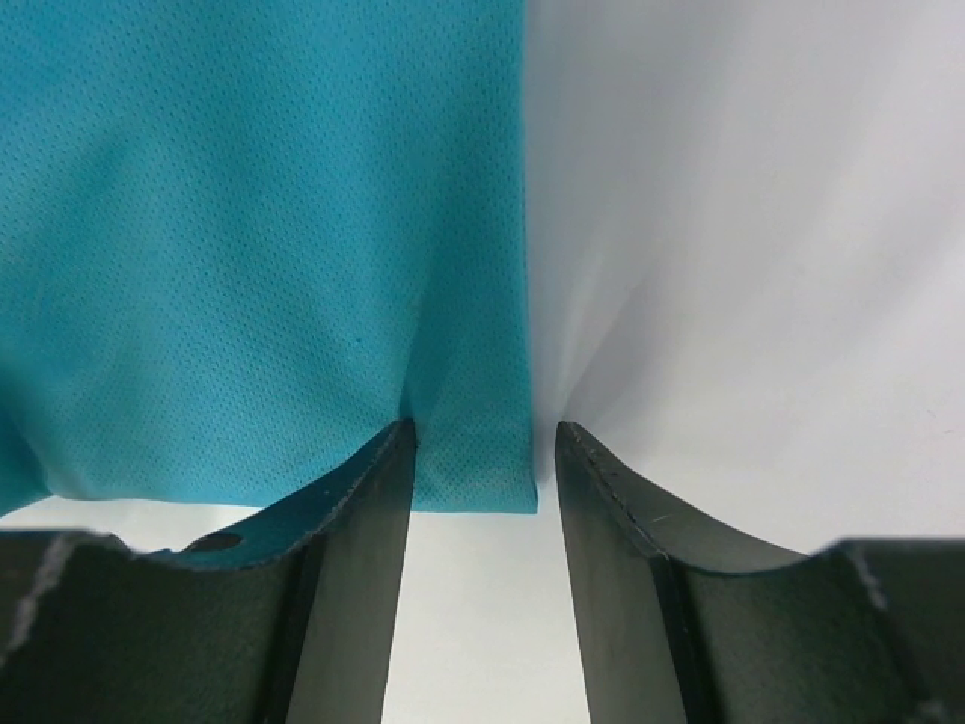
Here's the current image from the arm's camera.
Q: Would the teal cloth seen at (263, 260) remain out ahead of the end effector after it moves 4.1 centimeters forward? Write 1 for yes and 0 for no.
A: 0
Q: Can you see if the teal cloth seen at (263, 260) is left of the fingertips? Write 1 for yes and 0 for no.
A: 1
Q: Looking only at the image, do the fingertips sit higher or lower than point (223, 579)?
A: higher
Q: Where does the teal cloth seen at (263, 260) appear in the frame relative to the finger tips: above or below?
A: above
